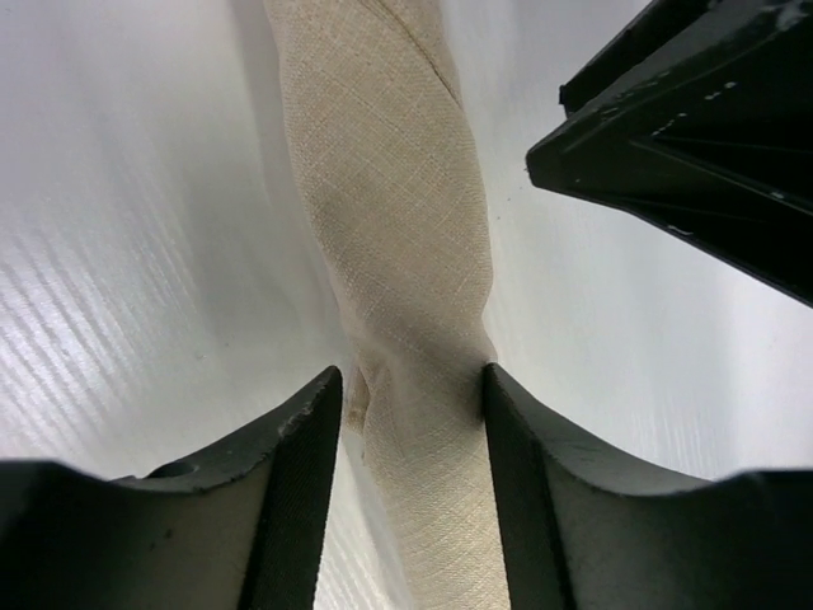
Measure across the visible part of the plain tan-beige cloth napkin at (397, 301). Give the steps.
Actual span ≈ 4.2 cm
Endpoints: (342, 313), (490, 282)
Span in the image = √((490 − 342)² + (313 − 282)²) = 151 px
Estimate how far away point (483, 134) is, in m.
0.165
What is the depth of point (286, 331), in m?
0.154
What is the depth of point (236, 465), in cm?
7.5
